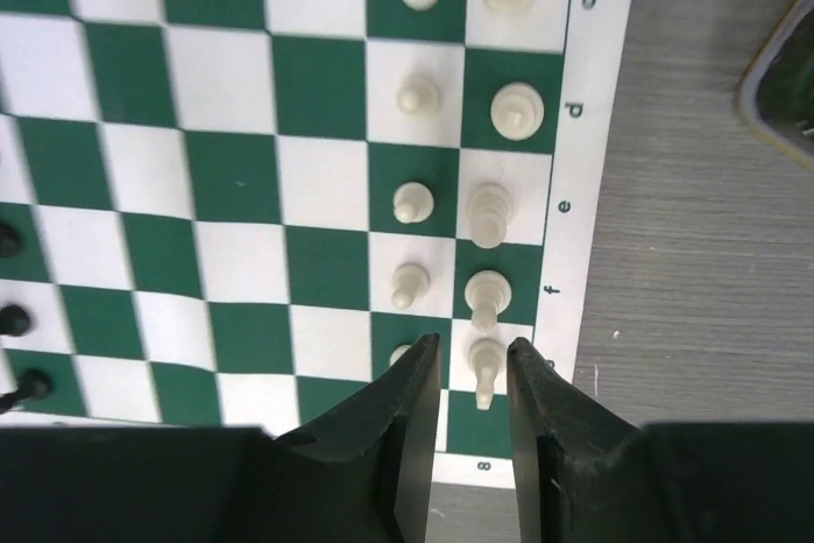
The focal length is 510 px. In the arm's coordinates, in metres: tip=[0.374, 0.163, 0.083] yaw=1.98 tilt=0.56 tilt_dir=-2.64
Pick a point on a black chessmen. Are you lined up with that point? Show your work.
Black chessmen: at (35, 387)
Spot straight below the gripper: (481, 278)
Offset right in the picture ≈ -0.219 m
Offset up in the picture ≈ -0.061 m
Picture right, in the arm's axes = (cos(yaw), sin(yaw)) = (cos(1.98), sin(1.98)) = (-0.398, 0.917)
Picture up, in the arm's axes = (-sin(yaw), cos(yaw)) = (-0.917, -0.398)
Move = offset right × picture right + offset up × picture up = -0.219 × (-0.398, 0.917) + (-0.061) × (-0.917, -0.398) = (0.143, -0.177) m
New position = tip + move = (0.374, 0.163) + (0.143, -0.177) = (0.517, -0.014) m
Length of the move = √(0.143² + (-0.177)²) = 0.228 m
Lined up (within 0.02 m)? 0.228 ≥ 0.02, so no
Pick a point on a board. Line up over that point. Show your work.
Board: at (210, 146)
Spot straight below the gripper: (481, 278)
Offset right in the picture ≈ -0.111 m
Offset up in the picture ≈ 0.054 m
Picture right, in the arm's axes = (cos(yaw), sin(yaw)) = (cos(1.98), sin(1.98)) = (-0.398, 0.917)
Picture up, in the arm's axes = (-sin(yaw), cos(yaw)) = (-0.917, -0.398)
Move = offset right × picture right + offset up × picture up = -0.111 × (-0.398, 0.917) + 0.054 × (-0.917, -0.398) = (-0.005, -0.123) m
New position = tip + move = (0.374, 0.163) + (-0.005, -0.123) = (0.369, 0.040) m
Length of the move = √((-0.005)² + (-0.123)²) = 0.123 m
Lined up already (within 0.02 m)? 0.123 ≥ 0.02, so no
